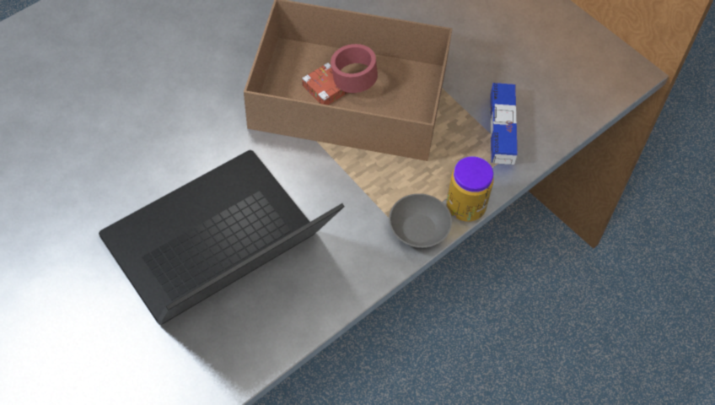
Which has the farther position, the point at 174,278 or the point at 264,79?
the point at 264,79

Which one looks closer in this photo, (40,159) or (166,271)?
(166,271)

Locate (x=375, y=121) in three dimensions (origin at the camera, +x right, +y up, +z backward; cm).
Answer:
(3.6, 15.9, -194.6)

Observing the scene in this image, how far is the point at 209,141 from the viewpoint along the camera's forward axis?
2031 millimetres

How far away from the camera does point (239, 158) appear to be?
199.6 cm

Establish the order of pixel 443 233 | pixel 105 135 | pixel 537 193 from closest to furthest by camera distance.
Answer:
pixel 443 233 < pixel 105 135 < pixel 537 193

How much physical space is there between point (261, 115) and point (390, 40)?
0.34 m

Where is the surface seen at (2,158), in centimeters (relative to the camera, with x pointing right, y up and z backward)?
(-71.4, 8.9, -199.2)

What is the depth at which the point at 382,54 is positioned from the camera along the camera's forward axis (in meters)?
2.16

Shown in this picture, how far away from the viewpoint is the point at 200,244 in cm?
188.4

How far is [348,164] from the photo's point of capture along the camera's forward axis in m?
2.01

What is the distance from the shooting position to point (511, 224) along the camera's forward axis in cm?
282.4

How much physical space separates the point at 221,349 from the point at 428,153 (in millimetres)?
575

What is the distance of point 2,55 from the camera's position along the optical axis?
213.6 cm

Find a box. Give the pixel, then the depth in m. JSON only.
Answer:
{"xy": [322, 85], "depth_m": 2.080}

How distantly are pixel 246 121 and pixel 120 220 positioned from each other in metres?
0.33

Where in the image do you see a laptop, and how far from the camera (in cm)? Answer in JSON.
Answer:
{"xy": [207, 234], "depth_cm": 189.6}

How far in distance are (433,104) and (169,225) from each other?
614mm

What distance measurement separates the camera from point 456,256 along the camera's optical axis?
108.65 inches
